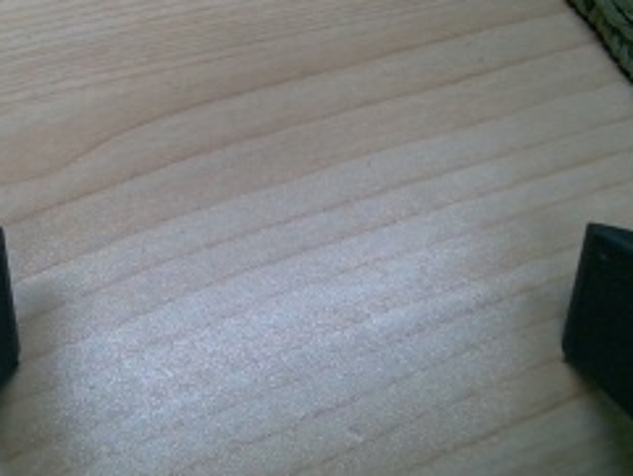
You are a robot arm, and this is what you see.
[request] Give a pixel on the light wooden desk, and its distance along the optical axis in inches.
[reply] x=198, y=95, 4.8 inches
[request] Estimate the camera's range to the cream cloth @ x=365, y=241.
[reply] The camera can't see the cream cloth from here.
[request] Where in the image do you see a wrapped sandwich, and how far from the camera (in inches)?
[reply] This photo doesn't show any wrapped sandwich.
